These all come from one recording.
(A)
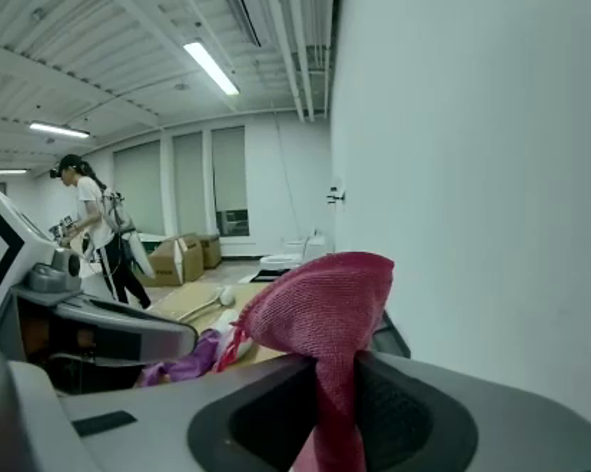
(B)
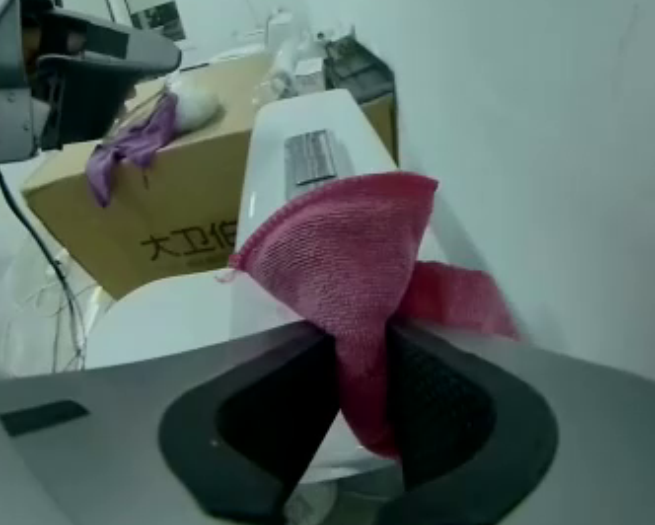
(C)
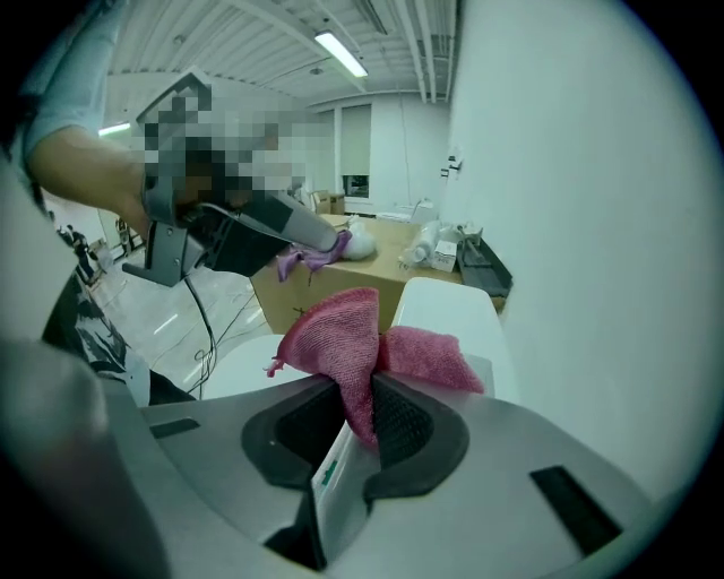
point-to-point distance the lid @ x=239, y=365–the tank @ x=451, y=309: 2ft
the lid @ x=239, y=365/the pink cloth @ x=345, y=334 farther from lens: the lid
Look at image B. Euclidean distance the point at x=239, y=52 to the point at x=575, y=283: 8ft
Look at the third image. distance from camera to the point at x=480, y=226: 2ft
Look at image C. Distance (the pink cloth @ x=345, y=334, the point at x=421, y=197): 13ft
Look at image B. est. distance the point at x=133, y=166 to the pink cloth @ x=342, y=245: 2ft
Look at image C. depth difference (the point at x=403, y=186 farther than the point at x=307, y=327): 10ft
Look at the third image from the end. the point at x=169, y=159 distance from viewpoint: 14ft
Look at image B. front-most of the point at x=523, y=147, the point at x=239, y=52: the point at x=523, y=147
